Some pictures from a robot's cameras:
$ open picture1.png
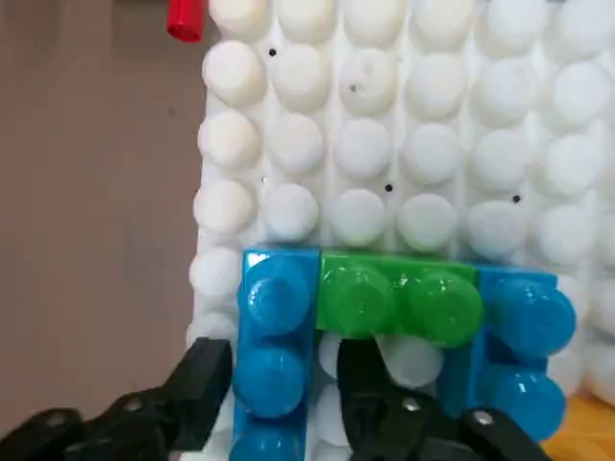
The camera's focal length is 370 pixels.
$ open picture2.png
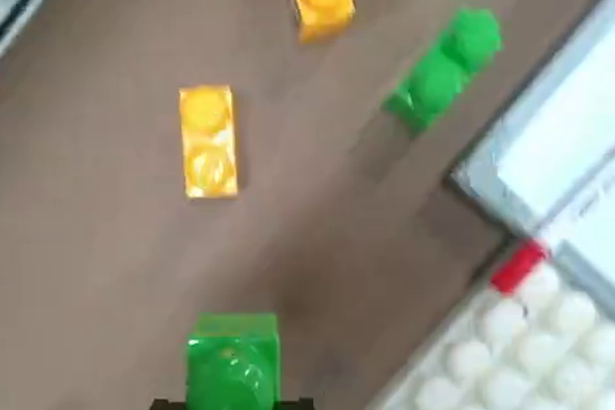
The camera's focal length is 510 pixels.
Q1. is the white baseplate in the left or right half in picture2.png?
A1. right

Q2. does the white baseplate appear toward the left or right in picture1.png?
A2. right

